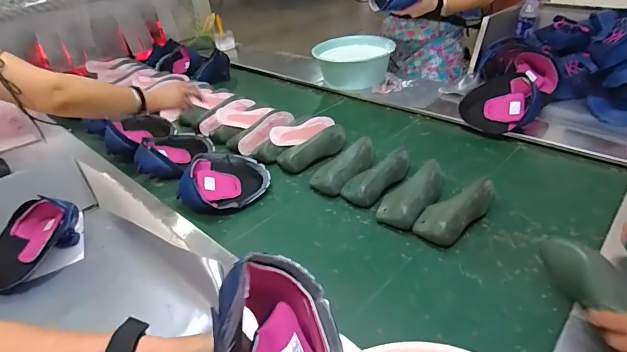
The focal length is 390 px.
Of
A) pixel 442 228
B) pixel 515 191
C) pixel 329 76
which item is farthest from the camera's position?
pixel 329 76

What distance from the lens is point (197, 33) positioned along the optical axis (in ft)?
7.301

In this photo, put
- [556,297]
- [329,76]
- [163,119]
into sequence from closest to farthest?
[556,297], [163,119], [329,76]

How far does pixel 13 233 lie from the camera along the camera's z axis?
0.813 metres

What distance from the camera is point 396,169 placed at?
38.08 inches

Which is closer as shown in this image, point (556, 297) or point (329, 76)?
point (556, 297)

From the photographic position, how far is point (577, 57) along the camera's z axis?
1242 millimetres

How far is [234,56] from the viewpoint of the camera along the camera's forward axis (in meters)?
2.071

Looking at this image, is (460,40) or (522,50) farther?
(460,40)

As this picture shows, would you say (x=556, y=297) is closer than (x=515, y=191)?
Yes

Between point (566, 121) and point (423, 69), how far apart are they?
57.6 cm

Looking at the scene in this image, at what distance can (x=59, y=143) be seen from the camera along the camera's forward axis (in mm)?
1276

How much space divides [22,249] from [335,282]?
0.645 meters

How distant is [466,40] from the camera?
1652 millimetres

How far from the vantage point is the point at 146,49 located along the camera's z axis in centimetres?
208.7

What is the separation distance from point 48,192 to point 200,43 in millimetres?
1565

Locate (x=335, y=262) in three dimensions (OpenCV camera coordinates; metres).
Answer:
(0.042, 0.170, 0.758)

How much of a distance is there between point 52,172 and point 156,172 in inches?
9.83

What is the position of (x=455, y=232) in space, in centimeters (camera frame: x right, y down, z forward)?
(28.1, 11.3, 76.8)

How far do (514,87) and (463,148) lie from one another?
0.241 metres

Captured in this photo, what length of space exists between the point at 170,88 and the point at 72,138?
46.3 centimetres

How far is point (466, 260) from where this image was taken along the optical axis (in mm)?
748

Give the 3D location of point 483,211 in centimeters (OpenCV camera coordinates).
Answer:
(36.4, 7.5, 82.9)
